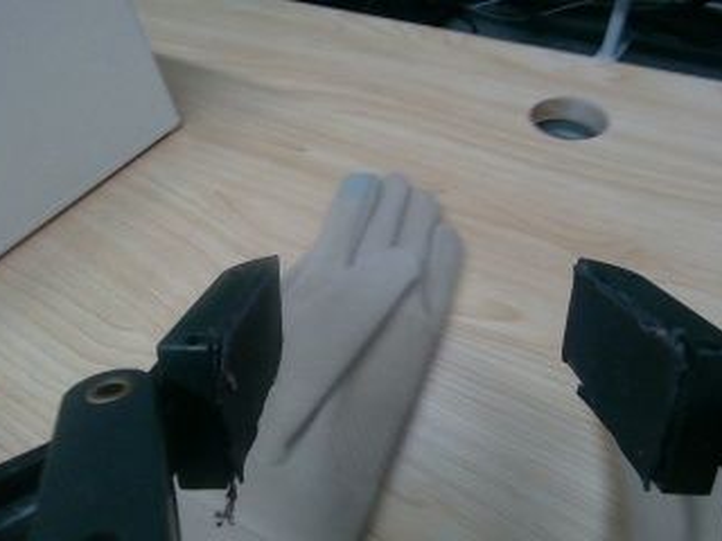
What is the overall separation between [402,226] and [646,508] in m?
0.167

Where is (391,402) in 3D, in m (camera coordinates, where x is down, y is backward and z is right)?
(0.053, -0.198, 0.013)

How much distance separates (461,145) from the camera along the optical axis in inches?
12.23

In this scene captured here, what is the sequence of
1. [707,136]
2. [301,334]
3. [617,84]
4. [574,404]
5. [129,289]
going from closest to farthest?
[574,404], [301,334], [129,289], [707,136], [617,84]

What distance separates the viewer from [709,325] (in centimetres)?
7.1

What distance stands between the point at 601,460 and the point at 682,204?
16.0cm

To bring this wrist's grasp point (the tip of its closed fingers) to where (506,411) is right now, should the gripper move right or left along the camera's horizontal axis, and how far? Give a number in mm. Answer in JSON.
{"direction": "right", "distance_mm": 47}

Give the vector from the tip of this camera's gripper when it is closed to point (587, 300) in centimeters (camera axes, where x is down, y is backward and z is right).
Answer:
(-0.1, 2.2, 3.0)

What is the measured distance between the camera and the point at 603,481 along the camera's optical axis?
0.176m

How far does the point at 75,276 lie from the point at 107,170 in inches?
3.21

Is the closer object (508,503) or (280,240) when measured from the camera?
(508,503)

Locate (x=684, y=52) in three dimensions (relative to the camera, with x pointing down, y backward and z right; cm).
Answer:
(-69.0, -151.0, 102.7)

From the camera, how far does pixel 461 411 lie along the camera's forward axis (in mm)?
198

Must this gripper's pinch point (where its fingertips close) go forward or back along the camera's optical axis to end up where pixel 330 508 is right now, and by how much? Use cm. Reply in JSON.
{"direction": "forward", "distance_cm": 6.7}

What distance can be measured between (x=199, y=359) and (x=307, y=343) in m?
0.148

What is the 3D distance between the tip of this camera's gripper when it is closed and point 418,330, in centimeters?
10.1

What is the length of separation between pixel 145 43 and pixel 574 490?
1.079ft

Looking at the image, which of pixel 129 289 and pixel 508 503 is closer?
pixel 508 503

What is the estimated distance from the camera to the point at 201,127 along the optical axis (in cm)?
34.7

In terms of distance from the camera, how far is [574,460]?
18.2 centimetres

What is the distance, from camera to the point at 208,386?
71mm

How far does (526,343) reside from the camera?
0.215 m

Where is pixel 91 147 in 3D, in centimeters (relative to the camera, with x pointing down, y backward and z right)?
(-7.4, -29.9, -16.2)

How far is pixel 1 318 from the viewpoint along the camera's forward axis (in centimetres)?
25.1

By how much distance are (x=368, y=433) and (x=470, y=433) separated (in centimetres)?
4.0

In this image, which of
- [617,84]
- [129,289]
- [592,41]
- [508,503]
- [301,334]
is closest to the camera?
[508,503]

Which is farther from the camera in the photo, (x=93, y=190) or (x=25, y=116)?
(x=93, y=190)
